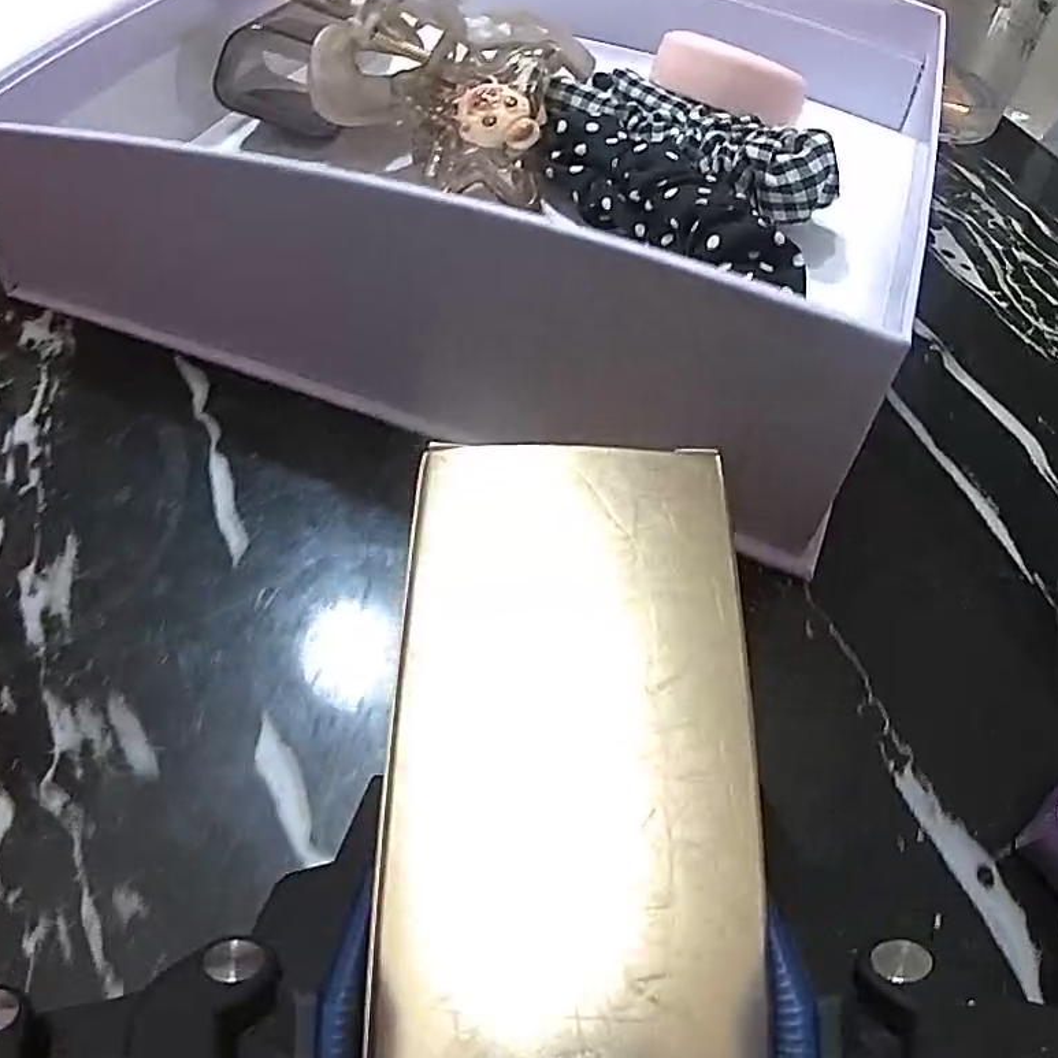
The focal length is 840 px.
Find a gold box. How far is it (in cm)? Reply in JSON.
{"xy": [564, 999], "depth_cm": 8.1}
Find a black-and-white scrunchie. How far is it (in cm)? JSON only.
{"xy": [784, 171], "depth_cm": 19.0}
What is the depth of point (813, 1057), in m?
0.069
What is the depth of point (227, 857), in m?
0.123
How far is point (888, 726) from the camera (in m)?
0.143
